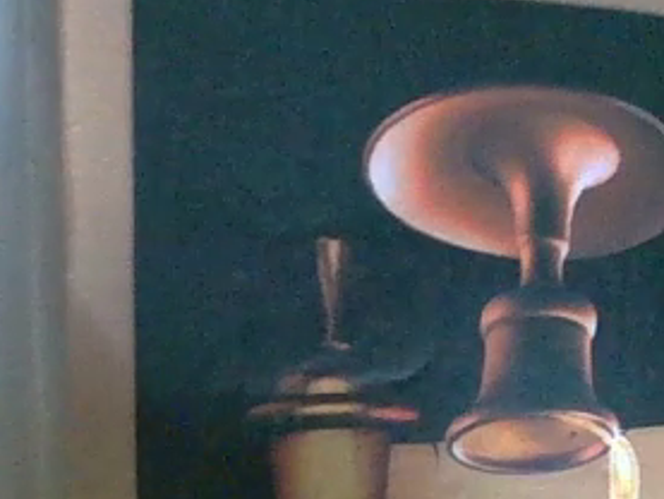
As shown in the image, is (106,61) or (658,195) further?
(658,195)

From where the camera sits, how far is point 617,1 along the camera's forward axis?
4.06 inches

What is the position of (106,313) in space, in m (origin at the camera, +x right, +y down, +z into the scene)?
(-0.020, 0.006, 0.082)

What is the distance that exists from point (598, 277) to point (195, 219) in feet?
0.143

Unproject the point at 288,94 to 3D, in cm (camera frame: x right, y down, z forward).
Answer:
(-0.4, -1.4, 8.9)

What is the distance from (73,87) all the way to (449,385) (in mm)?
46

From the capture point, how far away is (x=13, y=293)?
10.0 centimetres

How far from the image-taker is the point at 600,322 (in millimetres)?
101

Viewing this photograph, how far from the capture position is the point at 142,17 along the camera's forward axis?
3.33 inches

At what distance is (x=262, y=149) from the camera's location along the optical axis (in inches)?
3.45

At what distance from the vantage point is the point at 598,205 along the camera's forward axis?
0.101 meters

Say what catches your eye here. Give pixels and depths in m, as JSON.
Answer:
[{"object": "cover", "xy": [267, 351], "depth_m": 0.087}]

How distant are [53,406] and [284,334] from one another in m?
0.031

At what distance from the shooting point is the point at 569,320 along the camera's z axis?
9.9 centimetres

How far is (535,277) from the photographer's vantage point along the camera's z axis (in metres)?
0.098
